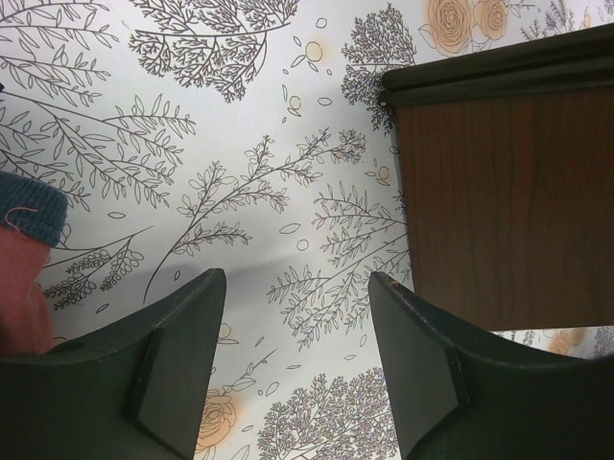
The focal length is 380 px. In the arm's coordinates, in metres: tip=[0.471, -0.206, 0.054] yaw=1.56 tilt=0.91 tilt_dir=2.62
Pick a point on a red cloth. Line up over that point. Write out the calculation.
Red cloth: at (26, 333)
Spot straight below the gripper: (260, 265)
Error right in the picture ~ -0.089 m
Error up in the picture ~ -0.007 m
Picture right, in the arm's axes = (cos(yaw), sin(yaw)) = (cos(1.56), sin(1.56)) = (0.011, 1.000)
Picture up, in the arm's axes = (-sin(yaw), cos(yaw)) = (-1.000, 0.011)
Move = error right * picture right + error up * picture up = -0.089 * (0.011, 1.000) + (-0.007) * (-1.000, 0.011) = (0.006, -0.089) m
Goal = tip + move = (0.471, -0.206) + (0.006, -0.089) = (0.477, -0.295) m
Distance to move = sqrt(0.006**2 + (-0.089)**2) = 0.089 m
Lined up already (within 0.02 m)? 0.089 >= 0.02, so no
